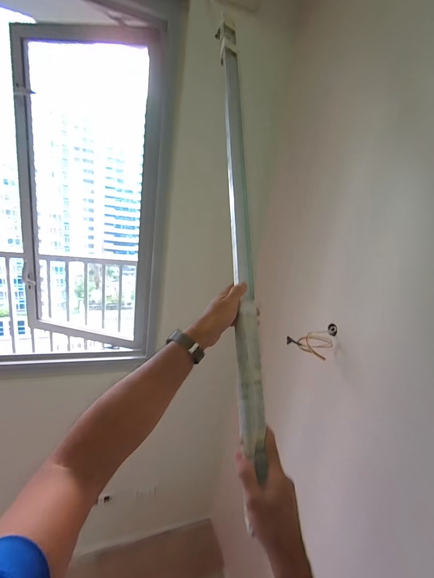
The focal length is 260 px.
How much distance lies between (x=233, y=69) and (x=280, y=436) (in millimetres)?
1054

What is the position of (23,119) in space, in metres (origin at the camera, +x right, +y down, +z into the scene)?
(-0.738, -0.649, 1.003)

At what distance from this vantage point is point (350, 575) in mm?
629

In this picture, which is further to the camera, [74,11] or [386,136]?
[74,11]

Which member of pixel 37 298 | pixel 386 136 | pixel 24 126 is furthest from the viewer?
pixel 37 298

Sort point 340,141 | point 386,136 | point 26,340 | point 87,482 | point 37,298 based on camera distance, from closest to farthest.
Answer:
point 87,482 < point 386,136 < point 340,141 < point 37,298 < point 26,340

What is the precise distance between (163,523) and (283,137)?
1800 mm

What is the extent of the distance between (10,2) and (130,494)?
1.95 metres

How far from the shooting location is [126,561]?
3.985 feet

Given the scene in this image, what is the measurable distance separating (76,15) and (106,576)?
7.064 ft

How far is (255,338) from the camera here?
44.0cm

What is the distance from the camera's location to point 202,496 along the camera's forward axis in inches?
54.74

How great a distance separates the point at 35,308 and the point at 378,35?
1491 millimetres

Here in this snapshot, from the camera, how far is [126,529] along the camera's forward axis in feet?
4.13

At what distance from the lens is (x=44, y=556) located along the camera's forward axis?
0.626 ft

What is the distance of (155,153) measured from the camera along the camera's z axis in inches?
35.53

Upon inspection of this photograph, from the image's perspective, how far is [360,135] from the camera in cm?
64.8

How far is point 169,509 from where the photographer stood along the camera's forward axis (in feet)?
4.42

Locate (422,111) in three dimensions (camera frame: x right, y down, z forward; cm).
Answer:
(39.5, -34.2, 50.5)

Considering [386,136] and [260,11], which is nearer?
[386,136]

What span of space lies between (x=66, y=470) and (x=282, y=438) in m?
0.74

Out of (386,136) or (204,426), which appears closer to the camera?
(386,136)

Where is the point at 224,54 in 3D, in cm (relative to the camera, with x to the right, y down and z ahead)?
(1.8, -58.0, 64.8)
